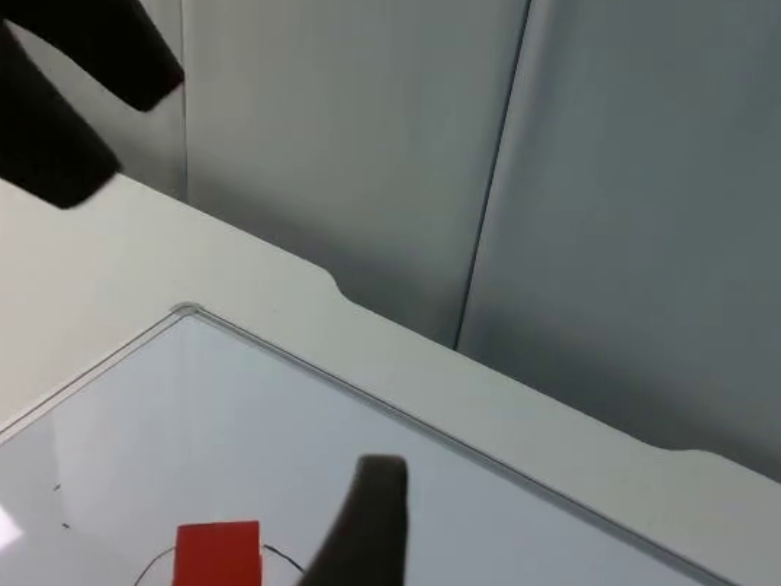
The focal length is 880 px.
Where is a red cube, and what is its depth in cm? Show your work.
Location: (218, 554)
Edge pixels: (174, 563), (260, 563)
Apparent size = 260 − 174 = 86 px
Real size ≈ 4.9 cm
Distance = focal length × real size ÷ apparent size = 880 × 4.9 ÷ 86 = 50.1 cm
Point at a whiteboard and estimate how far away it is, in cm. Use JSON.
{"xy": [208, 427], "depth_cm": 73.7}
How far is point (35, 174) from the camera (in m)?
0.24
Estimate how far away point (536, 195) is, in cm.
81.1
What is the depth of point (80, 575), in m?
0.61
